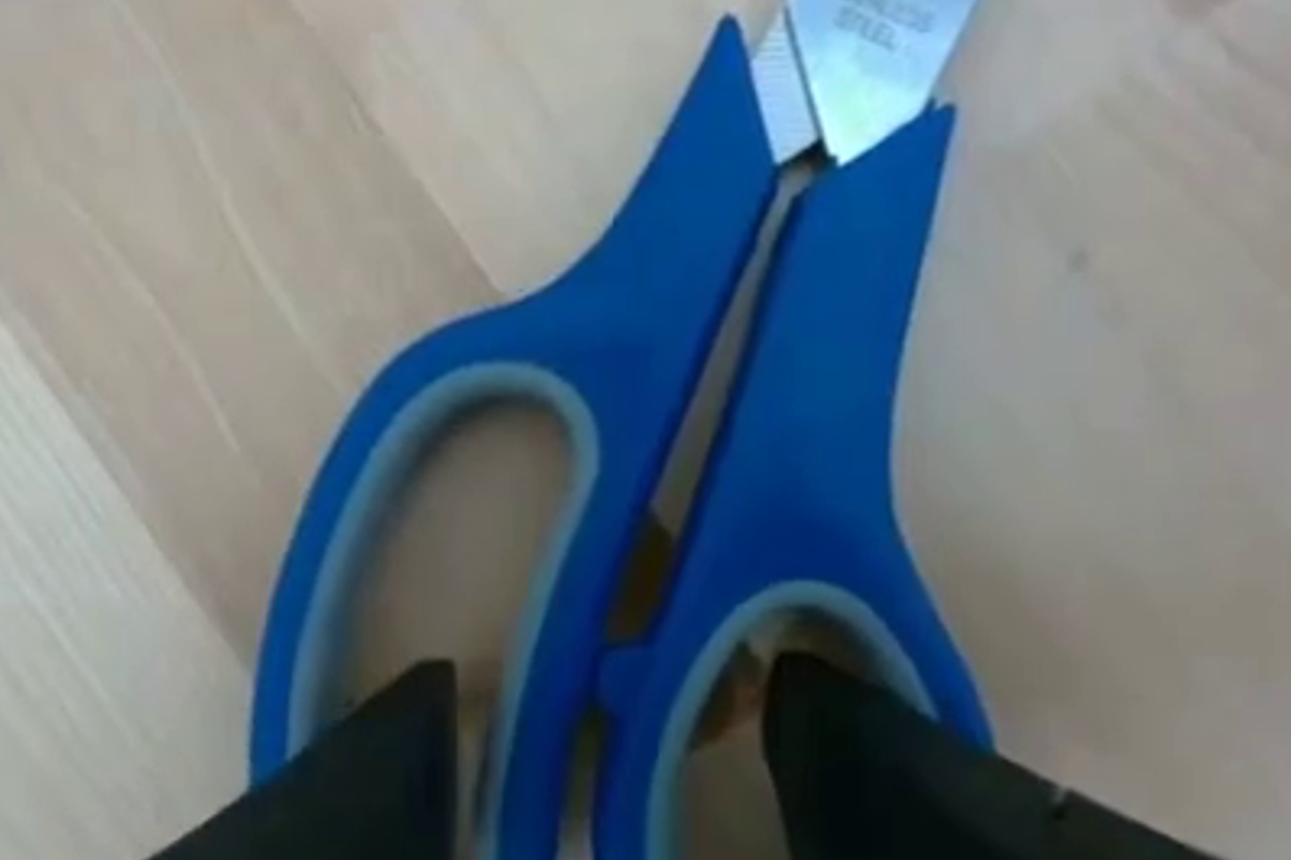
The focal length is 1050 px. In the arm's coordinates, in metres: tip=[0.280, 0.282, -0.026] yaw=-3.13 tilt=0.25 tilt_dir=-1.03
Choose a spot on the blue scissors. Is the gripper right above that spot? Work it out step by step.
Blue scissors: pixel (786, 95)
Spot straight below the gripper: (614, 696)
Offset right in the image ~ 0.013 m
Offset up in the image ~ 0.055 m
Image right, in the arm's axes = (cos(yaw), sin(yaw)) = (cos(-3.13), sin(-3.13)) = (-1.000, -0.012)
Image up, in the arm's axes = (-sin(yaw), cos(yaw)) = (0.012, -1.000)
Move = offset right * image right + offset up * image up = 0.013 * (-1.000, -0.012) + 0.055 * (0.012, -1.000) = (-0.012, -0.055) m
Goal = tip + move = (0.280, 0.282) + (-0.012, -0.055) = (0.268, 0.227) m
Distance to move = sqrt((-0.012)**2 + (-0.055)**2) = 0.056 m
Lined up (within 0.02 m)? 0.056 >= 0.02, so no
